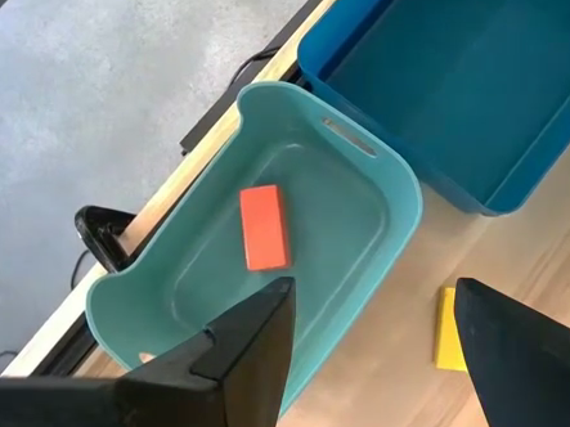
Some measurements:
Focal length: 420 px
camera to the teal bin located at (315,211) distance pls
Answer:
33.2 centimeters
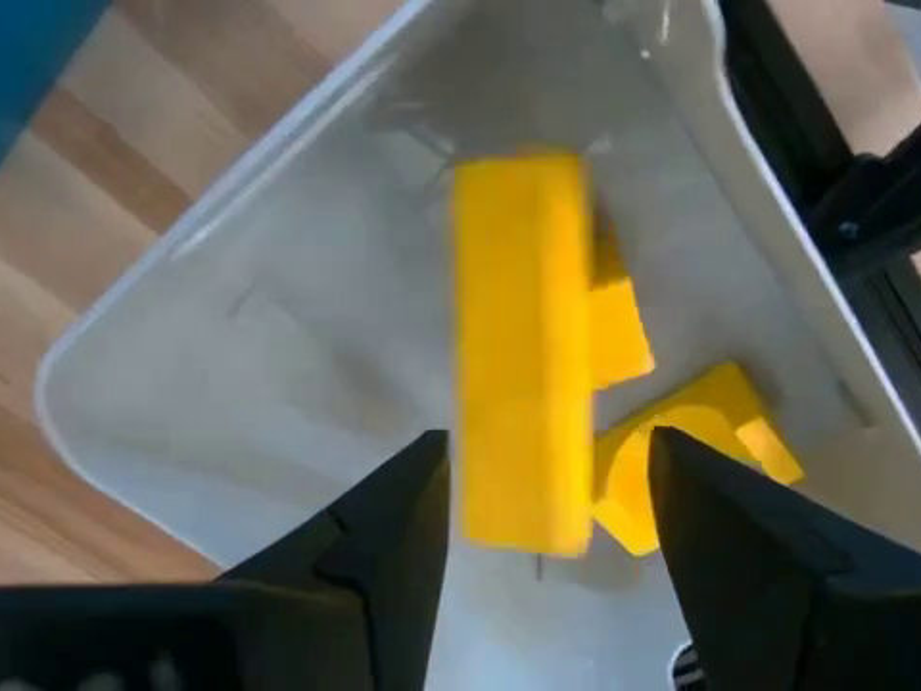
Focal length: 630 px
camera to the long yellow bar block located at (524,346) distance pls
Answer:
14.0 centimeters
